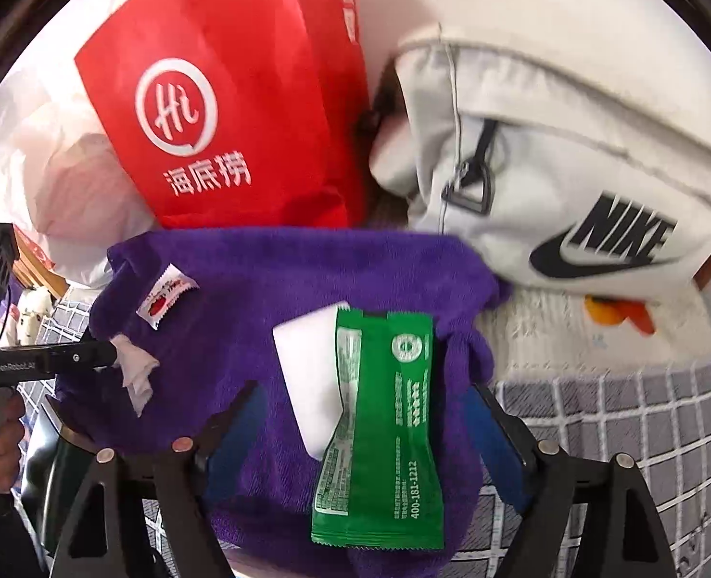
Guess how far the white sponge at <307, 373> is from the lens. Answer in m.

It's roughly 0.15 metres from the lens.

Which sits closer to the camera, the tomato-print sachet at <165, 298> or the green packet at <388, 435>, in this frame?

The green packet sits closer.

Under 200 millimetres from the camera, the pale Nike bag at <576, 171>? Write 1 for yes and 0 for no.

1

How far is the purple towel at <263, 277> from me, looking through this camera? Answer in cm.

Close to 24 centimetres.

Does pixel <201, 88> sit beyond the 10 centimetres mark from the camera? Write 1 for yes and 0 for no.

1

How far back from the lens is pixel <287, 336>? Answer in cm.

Roughly 17 centimetres from the viewpoint.

